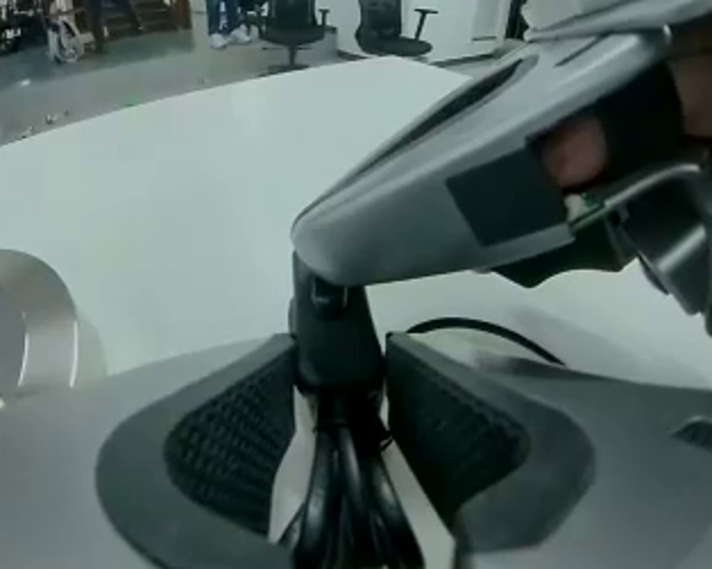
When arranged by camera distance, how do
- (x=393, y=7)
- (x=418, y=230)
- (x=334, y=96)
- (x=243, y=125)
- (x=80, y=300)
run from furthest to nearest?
(x=393, y=7) > (x=334, y=96) > (x=243, y=125) > (x=80, y=300) > (x=418, y=230)

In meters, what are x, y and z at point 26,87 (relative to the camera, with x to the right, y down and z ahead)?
(-2.987, -1.517, 1.929)

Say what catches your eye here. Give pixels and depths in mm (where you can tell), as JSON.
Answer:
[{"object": "black cord", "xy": [343, 517]}, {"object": "white table", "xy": [180, 189], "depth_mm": 220}]

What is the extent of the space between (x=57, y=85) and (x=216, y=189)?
3.33 m

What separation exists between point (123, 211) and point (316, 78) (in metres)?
0.33

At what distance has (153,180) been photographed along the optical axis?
0.733 ft

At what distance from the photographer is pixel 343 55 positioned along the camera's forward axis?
10.800 ft

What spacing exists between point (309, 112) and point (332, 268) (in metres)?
0.28

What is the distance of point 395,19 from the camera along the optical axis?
229.5cm

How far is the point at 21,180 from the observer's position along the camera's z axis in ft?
0.68

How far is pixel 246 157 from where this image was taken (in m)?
0.25

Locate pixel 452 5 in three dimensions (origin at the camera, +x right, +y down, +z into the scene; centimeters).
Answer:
(113.0, -296.2, 283.6)

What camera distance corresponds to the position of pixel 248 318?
0.16 m

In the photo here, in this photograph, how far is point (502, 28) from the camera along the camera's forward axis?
3713 mm

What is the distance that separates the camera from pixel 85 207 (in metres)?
0.20

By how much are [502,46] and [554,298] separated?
545.1cm

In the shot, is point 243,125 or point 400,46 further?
point 400,46

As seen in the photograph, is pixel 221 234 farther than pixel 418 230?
Yes
